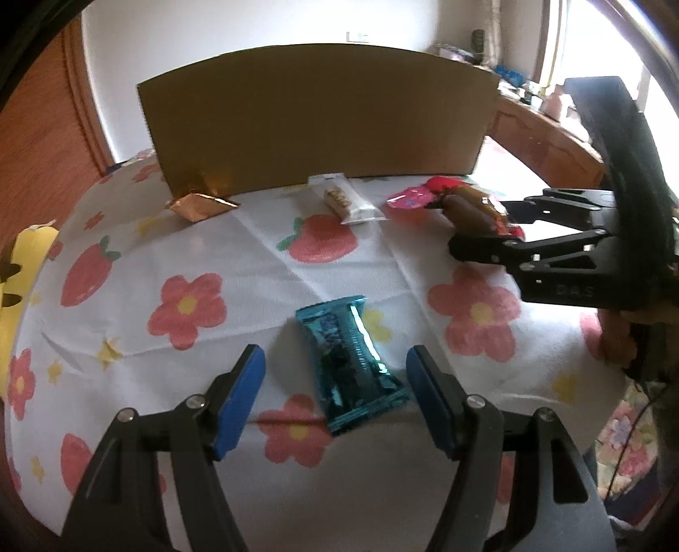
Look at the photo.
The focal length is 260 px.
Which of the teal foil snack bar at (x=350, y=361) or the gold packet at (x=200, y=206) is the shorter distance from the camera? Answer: The teal foil snack bar is closer to the camera.
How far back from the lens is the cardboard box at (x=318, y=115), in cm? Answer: Roughly 16.4 centimeters from the viewpoint.
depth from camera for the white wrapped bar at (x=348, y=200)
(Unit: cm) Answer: Approximately 17.9 centimeters.
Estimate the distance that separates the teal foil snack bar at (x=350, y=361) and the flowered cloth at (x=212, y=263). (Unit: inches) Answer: The distance is about 4.3 inches.
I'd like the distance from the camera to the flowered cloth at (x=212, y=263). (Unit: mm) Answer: 156 millimeters from the camera.
